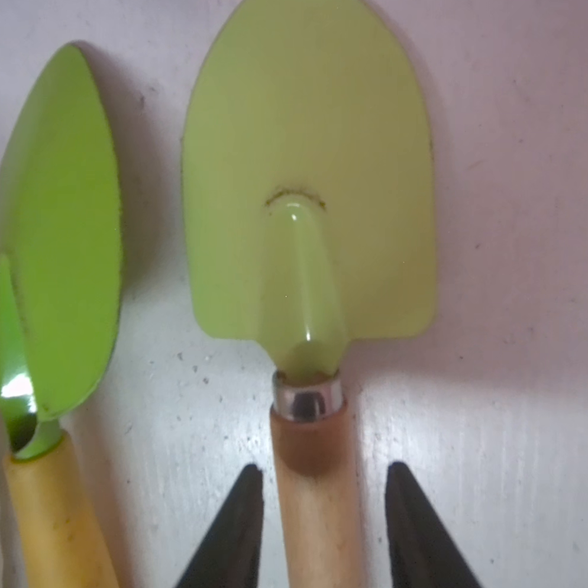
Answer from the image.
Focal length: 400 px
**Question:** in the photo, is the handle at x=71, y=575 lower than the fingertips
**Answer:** Yes

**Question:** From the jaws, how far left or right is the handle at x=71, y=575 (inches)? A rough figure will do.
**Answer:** Left by 3in

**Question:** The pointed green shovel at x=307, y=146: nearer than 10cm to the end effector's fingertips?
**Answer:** Yes

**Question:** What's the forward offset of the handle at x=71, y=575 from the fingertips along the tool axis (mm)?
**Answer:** 6mm

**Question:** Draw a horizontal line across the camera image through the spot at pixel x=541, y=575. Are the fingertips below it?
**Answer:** No

